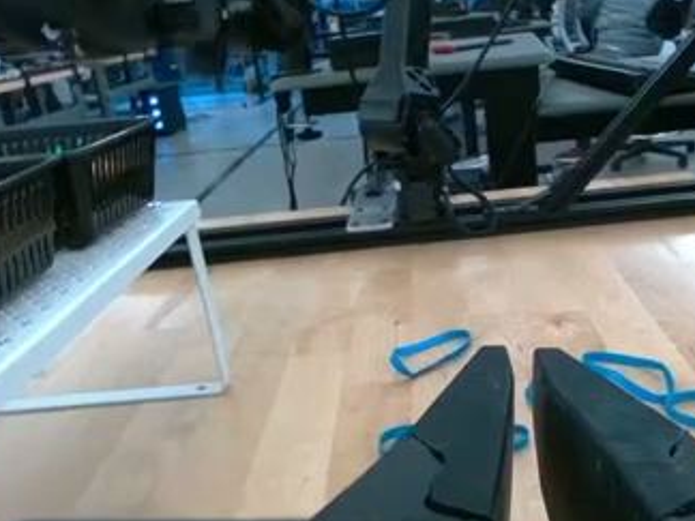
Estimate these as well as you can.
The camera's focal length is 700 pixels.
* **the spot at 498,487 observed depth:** 7cm.
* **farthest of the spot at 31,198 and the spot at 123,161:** The spot at 123,161.
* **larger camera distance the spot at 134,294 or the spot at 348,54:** The spot at 348,54.
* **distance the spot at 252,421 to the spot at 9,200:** 21cm.
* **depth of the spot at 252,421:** 46cm.
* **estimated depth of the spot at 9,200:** 32cm.
